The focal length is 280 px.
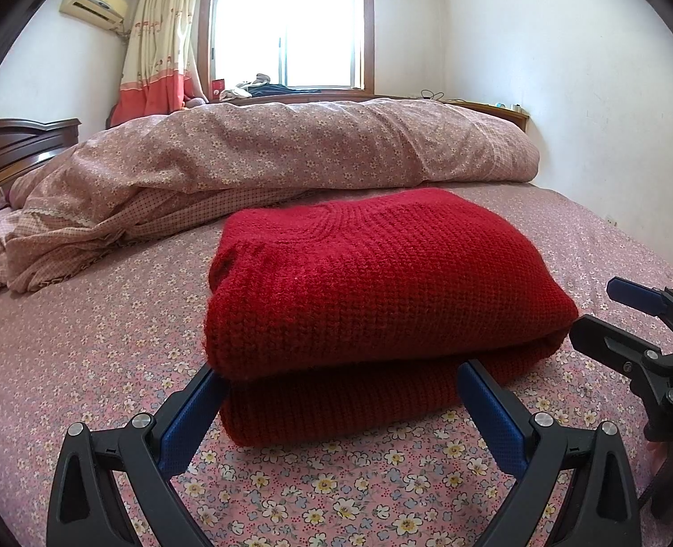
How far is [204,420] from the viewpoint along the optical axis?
8.1 centimetres

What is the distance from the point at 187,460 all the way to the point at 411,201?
177 millimetres

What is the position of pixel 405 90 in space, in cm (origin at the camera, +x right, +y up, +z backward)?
(64.8, 175.5, -215.4)

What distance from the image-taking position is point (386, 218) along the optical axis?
0.479 feet

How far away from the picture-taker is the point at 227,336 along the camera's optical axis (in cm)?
8.4

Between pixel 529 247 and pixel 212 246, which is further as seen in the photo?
pixel 212 246

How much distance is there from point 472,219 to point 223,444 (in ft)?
0.619

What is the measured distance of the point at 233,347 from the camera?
8.4 cm

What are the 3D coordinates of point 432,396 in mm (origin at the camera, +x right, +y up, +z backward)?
(49, -62, -125)

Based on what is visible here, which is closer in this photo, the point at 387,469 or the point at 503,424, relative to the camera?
the point at 503,424

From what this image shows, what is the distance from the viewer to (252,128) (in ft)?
1.105

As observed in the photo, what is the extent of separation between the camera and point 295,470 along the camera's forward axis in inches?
4.33

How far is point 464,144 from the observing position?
494 mm

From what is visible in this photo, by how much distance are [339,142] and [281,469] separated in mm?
408

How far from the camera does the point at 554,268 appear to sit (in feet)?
0.845

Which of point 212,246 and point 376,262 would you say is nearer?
point 376,262

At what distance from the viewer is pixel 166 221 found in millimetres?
339

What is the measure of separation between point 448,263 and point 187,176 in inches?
13.66

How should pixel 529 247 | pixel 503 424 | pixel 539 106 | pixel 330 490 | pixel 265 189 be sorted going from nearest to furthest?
pixel 503 424 → pixel 330 490 → pixel 529 247 → pixel 265 189 → pixel 539 106

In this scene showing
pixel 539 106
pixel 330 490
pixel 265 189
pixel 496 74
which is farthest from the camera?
pixel 496 74

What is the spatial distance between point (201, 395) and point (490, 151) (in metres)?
0.676

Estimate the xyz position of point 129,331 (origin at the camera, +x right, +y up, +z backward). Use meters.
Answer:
(-0.189, -0.051, -0.194)

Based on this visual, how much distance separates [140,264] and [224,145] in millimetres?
197
